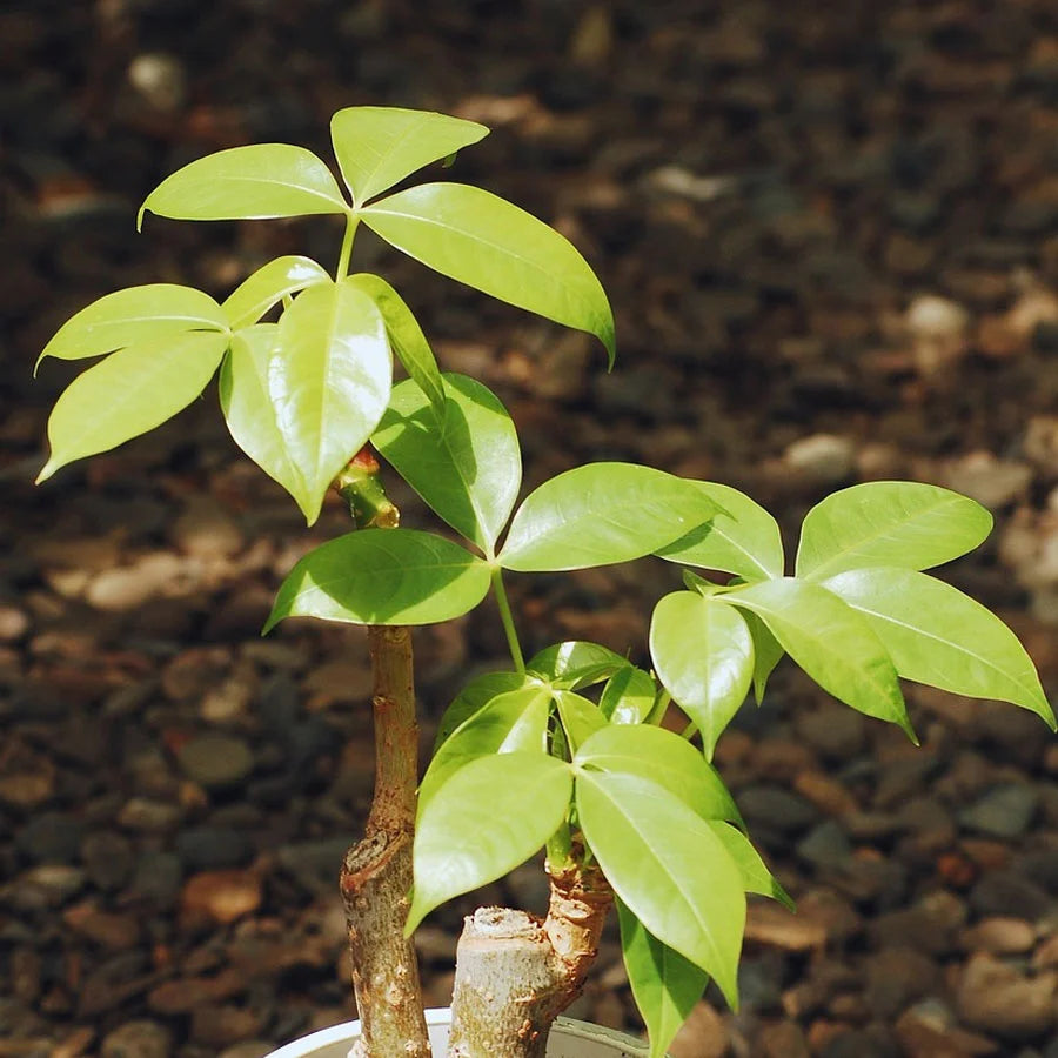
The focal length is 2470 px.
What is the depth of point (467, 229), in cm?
61.1
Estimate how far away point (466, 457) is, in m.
0.649
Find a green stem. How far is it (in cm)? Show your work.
Position in the image: (508, 621)
Endpoints: (495, 568), (521, 671)
Size in the image = sqrt((521 - 495)**2 + (671 - 568)**2) = 106 px
Actual size ~ 2.7 cm
Distance = focal length * actual size / size in the image = 2470 * 2.7 / 106 = 62.9 cm
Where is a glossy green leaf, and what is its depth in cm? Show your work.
Position in the image: (496, 252)
Endpoints: (381, 200), (611, 313)
Size in the image = sqrt((611 - 381)**2 + (313 - 200)**2) = 256 px
Actual size ~ 6.4 cm
Distance = focal length * actual size / size in the image = 2470 * 6.4 / 256 = 61.8 cm
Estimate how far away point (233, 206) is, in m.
0.615
